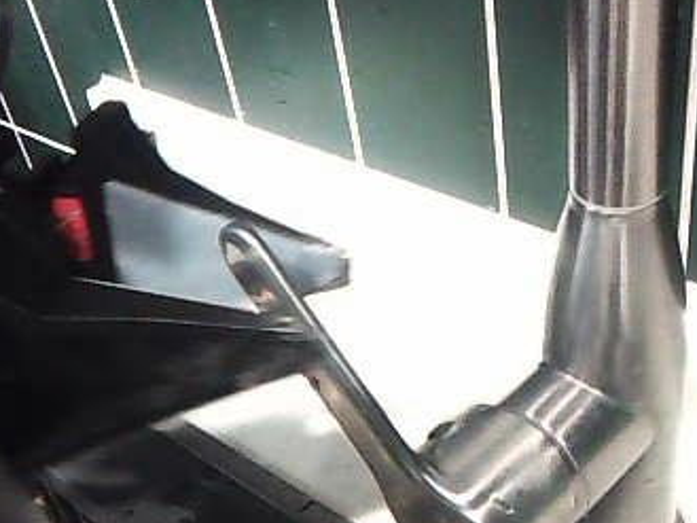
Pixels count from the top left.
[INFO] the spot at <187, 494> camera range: 14 inches.
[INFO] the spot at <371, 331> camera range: 16 inches.
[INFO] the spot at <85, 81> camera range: 21 inches.
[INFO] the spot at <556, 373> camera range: 10 inches.
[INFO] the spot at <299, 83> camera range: 16 inches.
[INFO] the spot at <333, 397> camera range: 9 inches.
